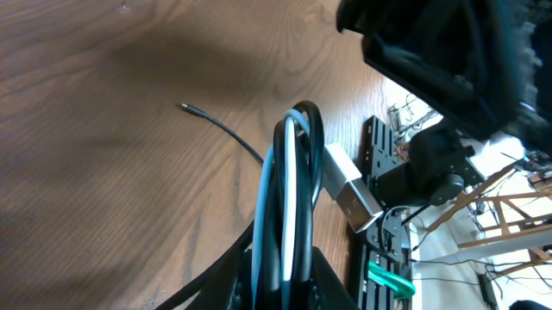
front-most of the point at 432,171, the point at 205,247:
point at 205,247
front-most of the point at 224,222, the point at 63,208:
point at 63,208
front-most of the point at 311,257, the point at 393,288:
point at 311,257
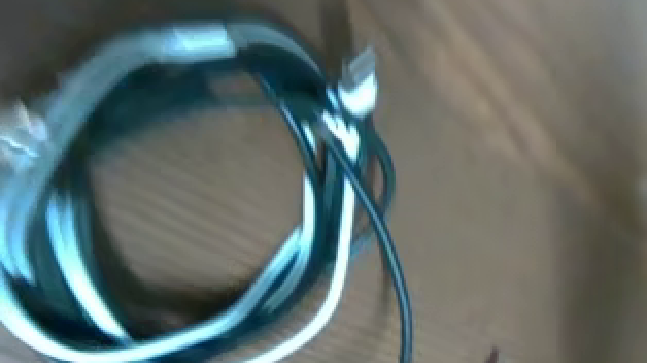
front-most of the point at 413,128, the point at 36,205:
point at 36,205
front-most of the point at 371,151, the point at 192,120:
point at 192,120
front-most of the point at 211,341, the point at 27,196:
point at 27,196
